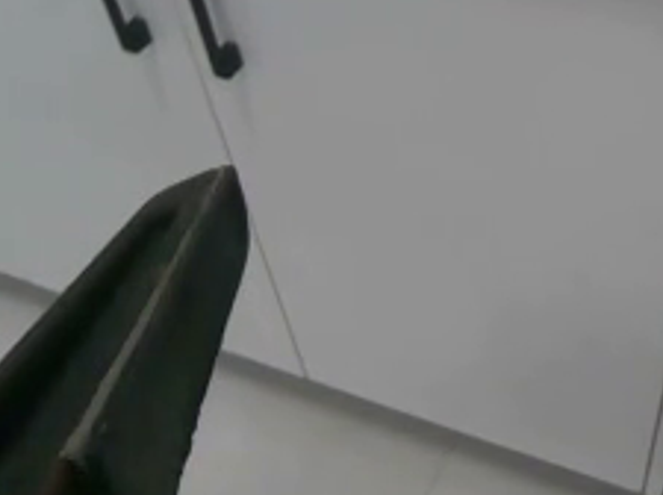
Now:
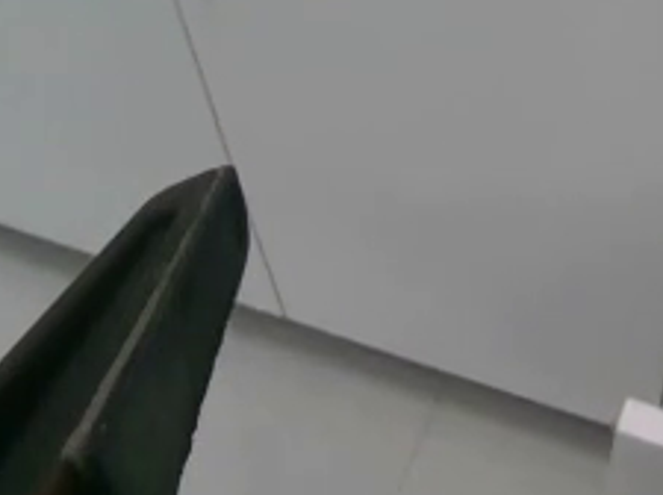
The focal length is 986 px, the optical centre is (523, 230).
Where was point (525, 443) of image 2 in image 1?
[525, 489]
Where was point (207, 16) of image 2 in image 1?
[246, 140]
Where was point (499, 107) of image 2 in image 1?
[503, 226]
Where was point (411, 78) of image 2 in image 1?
[426, 198]
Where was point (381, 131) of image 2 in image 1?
[399, 237]
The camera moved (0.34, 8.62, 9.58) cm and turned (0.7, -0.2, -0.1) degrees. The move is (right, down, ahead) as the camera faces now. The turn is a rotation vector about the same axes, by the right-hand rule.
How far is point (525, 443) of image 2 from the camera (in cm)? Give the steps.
In image 1: (525, 489)
Lens distortion: small
Corrected for the turn = (525, 489) rotated by (-0.7, 0.2, 0.1) degrees = (528, 502)
Parallax in y = 502 − 443 = 59 px
Pixels from centre = 502 − 230 = 272 px
Depth = (focal length × move down − pixels from centre × move ahead) / parallax = (986 × 8.62 − 272 × 9.58) / 59 = (8499.32 − 2605.76) / 59 = 5893.56 / 59 = 99.9 cm
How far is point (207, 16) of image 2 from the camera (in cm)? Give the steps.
In image 1: (246, 140)
Lens distortion: small
Corrected for the turn = (246, 140) rotated by (-0.7, 0.2, 0.1) degrees = (250, 152)
Parallax in y = 152 − 16 = 136 px
Pixels from centre = 152 − 230 = -78 px
Depth = (focal length × move down − pixels from centre × move ahead) / parallax = (986 × 8.62 − (-78) × 9.58) / 136 = (8499.32 − (-747.24)) / 136 = 9246.56 / 136 = 68.0 cm
